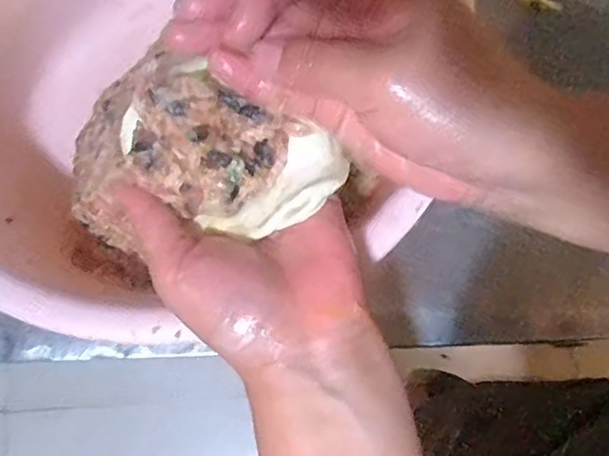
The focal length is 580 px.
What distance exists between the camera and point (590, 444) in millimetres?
283

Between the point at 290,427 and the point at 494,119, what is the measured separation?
0.136m

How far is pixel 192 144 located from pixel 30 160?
286mm

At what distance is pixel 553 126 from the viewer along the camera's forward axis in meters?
0.197

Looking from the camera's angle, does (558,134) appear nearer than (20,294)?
Yes

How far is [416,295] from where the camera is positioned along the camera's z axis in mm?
468

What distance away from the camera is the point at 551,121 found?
0.645ft

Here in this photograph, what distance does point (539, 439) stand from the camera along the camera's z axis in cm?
30.0

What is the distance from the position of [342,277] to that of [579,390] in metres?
0.162

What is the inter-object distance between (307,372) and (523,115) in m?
0.122

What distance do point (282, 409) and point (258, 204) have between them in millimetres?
90

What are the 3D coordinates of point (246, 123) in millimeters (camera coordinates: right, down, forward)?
(-25, -46, 254)

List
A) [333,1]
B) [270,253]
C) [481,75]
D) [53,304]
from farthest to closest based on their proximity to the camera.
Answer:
[53,304]
[270,253]
[333,1]
[481,75]

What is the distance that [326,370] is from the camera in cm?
22.3

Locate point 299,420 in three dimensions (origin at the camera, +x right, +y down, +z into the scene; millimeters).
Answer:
(-2, 73, 221)

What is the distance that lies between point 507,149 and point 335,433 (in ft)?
0.395

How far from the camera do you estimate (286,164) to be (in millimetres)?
259

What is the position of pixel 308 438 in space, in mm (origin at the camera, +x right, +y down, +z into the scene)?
(1, 80, 221)

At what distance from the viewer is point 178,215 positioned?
10.11 inches

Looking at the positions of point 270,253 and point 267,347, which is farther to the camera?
point 270,253

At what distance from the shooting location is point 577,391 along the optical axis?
0.308 m

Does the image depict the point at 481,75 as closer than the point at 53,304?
Yes

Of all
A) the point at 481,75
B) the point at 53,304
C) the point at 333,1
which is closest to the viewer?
the point at 481,75
